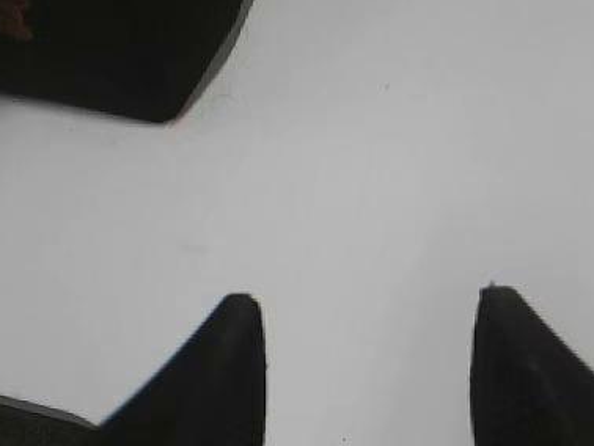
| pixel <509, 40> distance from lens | 423mm |
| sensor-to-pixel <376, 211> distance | 383mm |
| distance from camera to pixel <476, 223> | 373mm |
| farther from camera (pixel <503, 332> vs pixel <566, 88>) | pixel <566, 88> |
